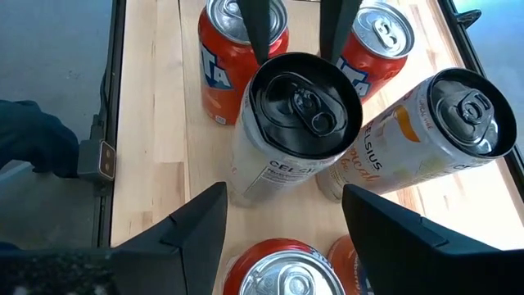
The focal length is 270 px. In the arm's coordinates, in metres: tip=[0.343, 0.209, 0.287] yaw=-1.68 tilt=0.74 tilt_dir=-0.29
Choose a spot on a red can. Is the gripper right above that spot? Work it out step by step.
Red can: pixel (377, 41)
Where the gripper would land: (251, 224)
Offset right in the image ≈ 0.076 m
Offset up in the image ≈ 0.122 m
Image right, in the arm's axes = (cos(yaw), sin(yaw)) = (cos(-1.68), sin(-1.68)) = (-0.109, -0.994)
Image up, in the arm's axes = (-sin(yaw), cos(yaw)) = (0.994, -0.109)
Move = offset right × image right + offset up × image up = 0.076 × (-0.109, -0.994) + 0.122 × (0.994, -0.109) = (0.113, -0.089) m
New position = tip + move = (0.343, 0.209) + (0.113, -0.089) = (0.456, 0.120) m
Distance to move = √(0.113² + (-0.089)²) = 0.144 m
Lined up (within 0.02 m)? 0.144 ≥ 0.02, so no
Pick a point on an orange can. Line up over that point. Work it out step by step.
Orange can: pixel (237, 48)
Where the gripper would land: (251, 224)
Offset right in the image ≈ -0.025 m
Offset up in the image ≈ 0.099 m
Image right, in the arm's axes = (cos(yaw), sin(yaw)) = (cos(-1.68), sin(-1.68)) = (-0.109, -0.994)
Image up, in the arm's axes = (-sin(yaw), cos(yaw)) = (0.994, -0.109)
Move = offset right × image right + offset up × image up = -0.025 × (-0.109, -0.994) + 0.099 × (0.994, -0.109) = (0.101, 0.014) m
New position = tip + move = (0.343, 0.209) + (0.101, 0.014) = (0.444, 0.223) m
Distance to move = √(0.101² + 0.014²) = 0.102 m
Lined up to begin with (within 0.02 m)? 0.102 ≥ 0.02, so no
